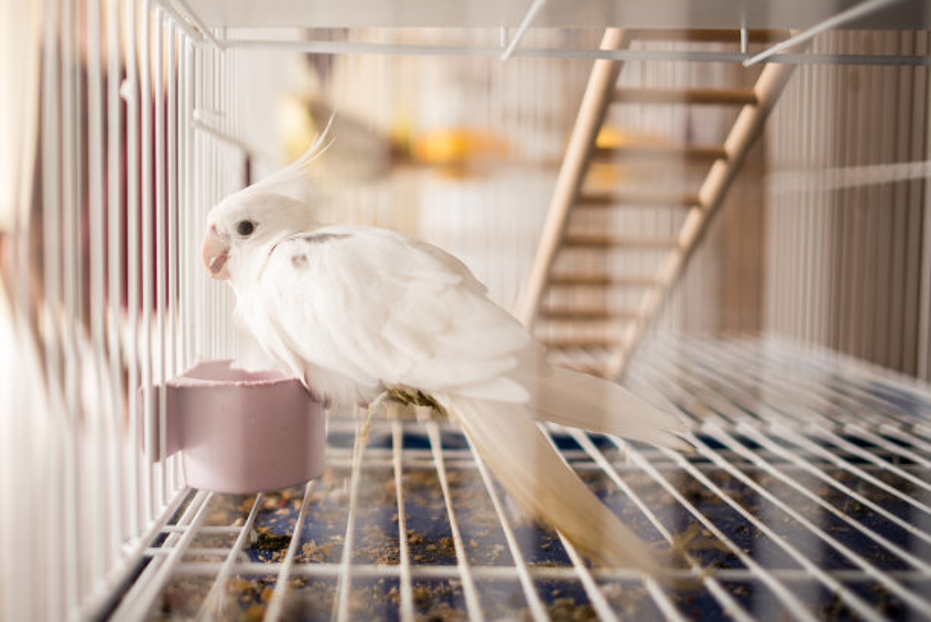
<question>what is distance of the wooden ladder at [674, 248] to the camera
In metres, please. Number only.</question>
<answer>0.590</answer>
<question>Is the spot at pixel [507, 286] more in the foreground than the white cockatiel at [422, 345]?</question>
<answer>no</answer>
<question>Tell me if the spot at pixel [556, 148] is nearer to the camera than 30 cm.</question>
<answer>no</answer>
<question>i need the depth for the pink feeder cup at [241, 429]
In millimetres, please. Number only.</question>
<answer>485</answer>
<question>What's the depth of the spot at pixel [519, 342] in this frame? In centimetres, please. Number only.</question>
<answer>44.9</answer>
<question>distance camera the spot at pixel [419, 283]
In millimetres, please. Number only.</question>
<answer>449</answer>
